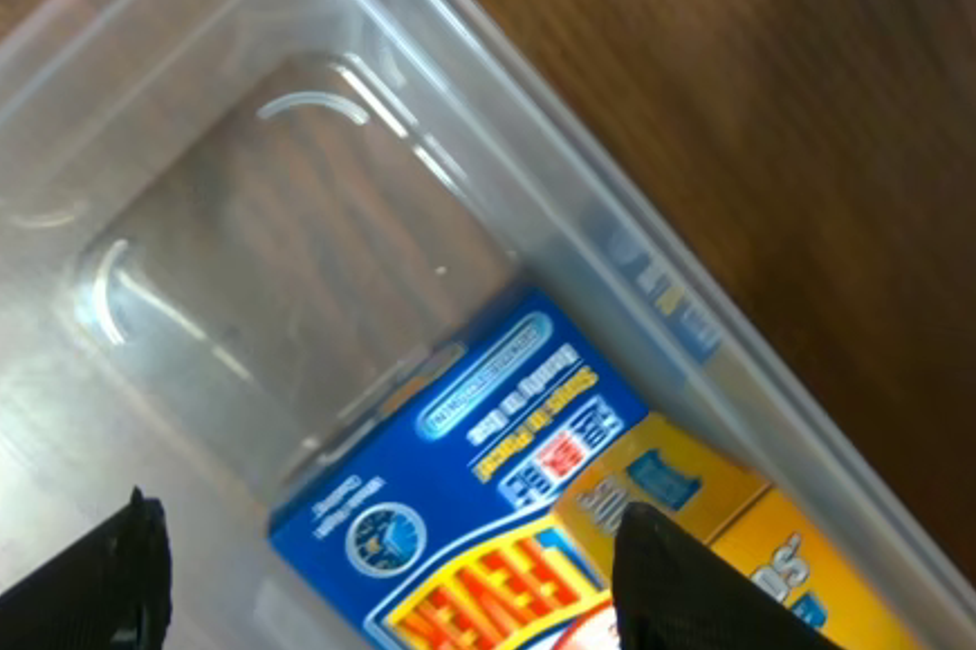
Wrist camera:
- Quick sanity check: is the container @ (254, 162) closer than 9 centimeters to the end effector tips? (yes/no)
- No
